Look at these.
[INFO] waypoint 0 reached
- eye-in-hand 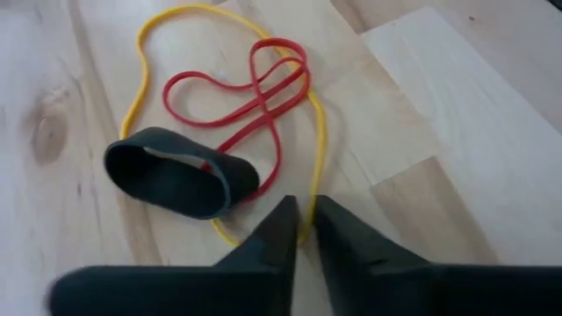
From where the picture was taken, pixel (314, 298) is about 0.098 m away.
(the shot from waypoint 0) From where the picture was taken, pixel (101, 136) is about 0.125 m away.
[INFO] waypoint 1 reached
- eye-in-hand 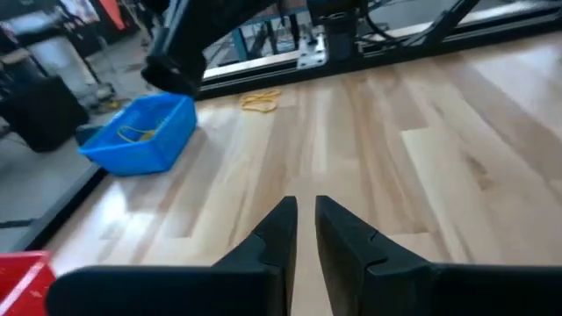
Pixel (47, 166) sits 2.562 m from the camera.
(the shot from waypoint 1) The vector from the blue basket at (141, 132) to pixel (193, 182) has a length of 0.185 m.
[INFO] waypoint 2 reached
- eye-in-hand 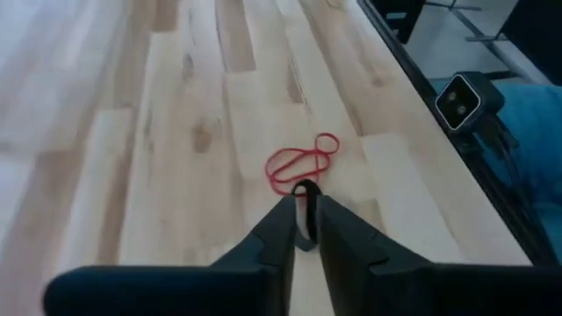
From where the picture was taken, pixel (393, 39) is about 0.393 m away.
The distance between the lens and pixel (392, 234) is 0.230 m.
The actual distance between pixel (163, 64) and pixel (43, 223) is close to 0.212 m.
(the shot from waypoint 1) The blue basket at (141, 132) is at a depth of 0.468 m.
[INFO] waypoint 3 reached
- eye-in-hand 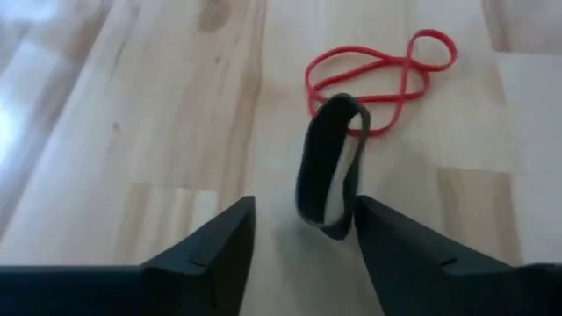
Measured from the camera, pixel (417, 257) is 0.066 m away.
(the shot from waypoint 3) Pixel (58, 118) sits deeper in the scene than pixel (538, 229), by 0.027 m.
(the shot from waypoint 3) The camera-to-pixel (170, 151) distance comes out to 0.133 m.
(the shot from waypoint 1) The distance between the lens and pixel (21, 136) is 2.738 m.
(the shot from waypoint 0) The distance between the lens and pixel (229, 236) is 0.106 m.
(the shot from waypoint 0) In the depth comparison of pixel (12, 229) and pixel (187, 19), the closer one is pixel (12, 229).
